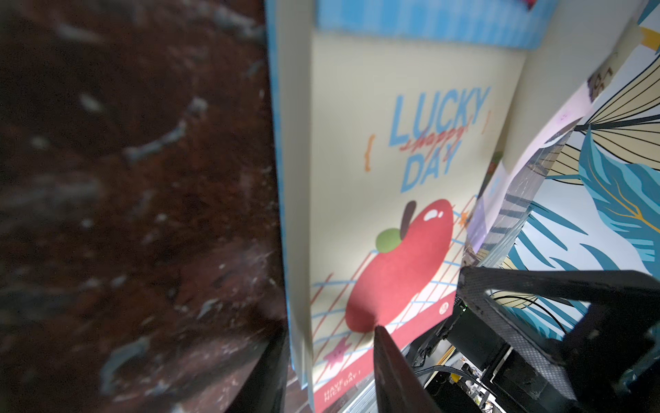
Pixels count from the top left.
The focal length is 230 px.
Query: The point at 452,167 or the point at 578,325, farther from camera?
Result: The point at 578,325.
Query: Is the separation between the point at 591,123 and the camera under 20 centimeters? (yes/no)
Result: No.
Query: Report the depth value at the point at 383,399.
Result: 7.8 centimeters.
Query: Need depth of the point at 66,292 from the camera.
Result: 4.3 centimeters.
Query: depth from camera for the point at 306,334
Result: 8.0 centimeters.
Query: What's the camera depth reading for the point at 556,358?
Result: 12.3 centimeters.
Query: What's the length of the vector from the point at 383,399 to the point at 556,358?
Result: 11.2 centimeters.
